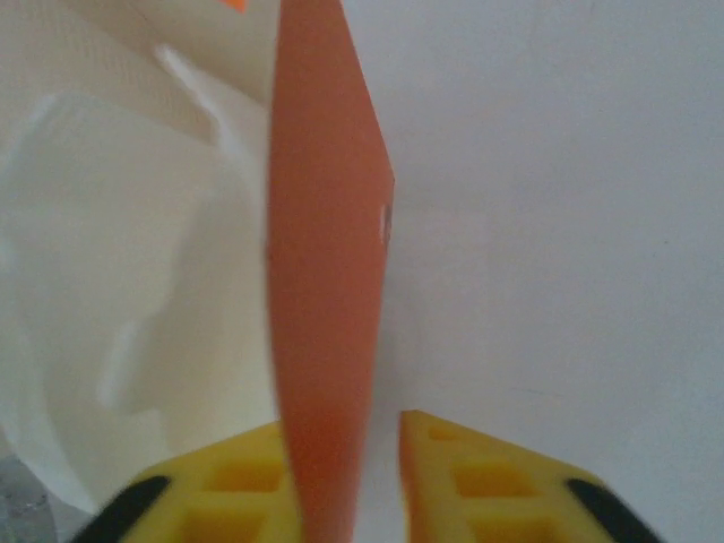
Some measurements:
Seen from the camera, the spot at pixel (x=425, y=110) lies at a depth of 17 cm.
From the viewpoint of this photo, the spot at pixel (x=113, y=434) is 16 cm away.
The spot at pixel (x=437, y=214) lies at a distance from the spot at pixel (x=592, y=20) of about 10 cm.
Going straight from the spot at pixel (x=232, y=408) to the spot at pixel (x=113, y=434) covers 4 cm.
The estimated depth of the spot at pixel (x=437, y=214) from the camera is 17 cm.
